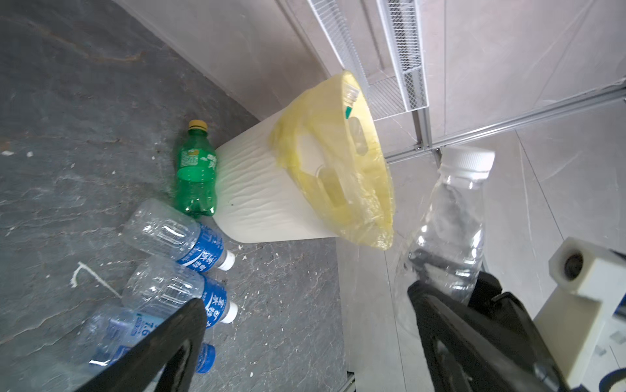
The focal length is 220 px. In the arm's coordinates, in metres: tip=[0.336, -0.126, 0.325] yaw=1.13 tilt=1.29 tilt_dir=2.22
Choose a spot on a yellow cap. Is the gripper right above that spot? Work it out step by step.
Yellow cap: at (198, 125)
Where the gripper would land: (56, 326)
Offset right in the picture ~ 0.042 m
Offset up in the picture ~ 0.285 m
Picture right, in the arm's axes = (cos(yaw), sin(yaw)) = (cos(1.13), sin(1.13)) = (0.427, 0.904)
Picture up, in the arm's axes = (-sin(yaw), cos(yaw)) = (-0.904, 0.427)
Move = offset right * picture right + offset up * picture up = 0.042 * (0.427, 0.904) + 0.285 * (-0.904, 0.427) = (-0.240, 0.160) m
Target = tip + move = (0.336, -0.126) + (-0.240, 0.160) = (0.096, 0.034) m
Distance to move = sqrt((-0.240)**2 + 0.160**2) = 0.288 m
Lined up (within 0.02 m)? 0.288 >= 0.02, so no
